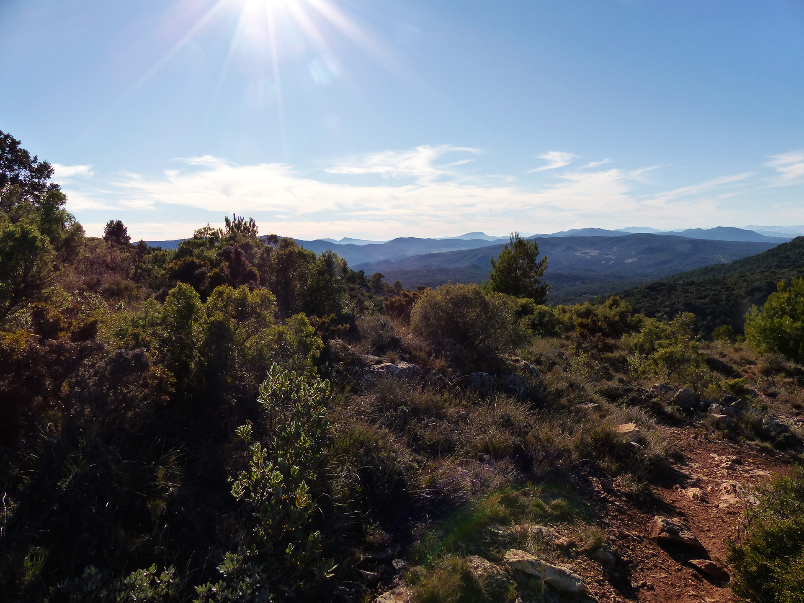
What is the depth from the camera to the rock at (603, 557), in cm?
334.0
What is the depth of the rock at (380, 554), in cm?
305.9
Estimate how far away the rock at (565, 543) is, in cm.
340.6
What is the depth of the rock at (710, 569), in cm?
346.1
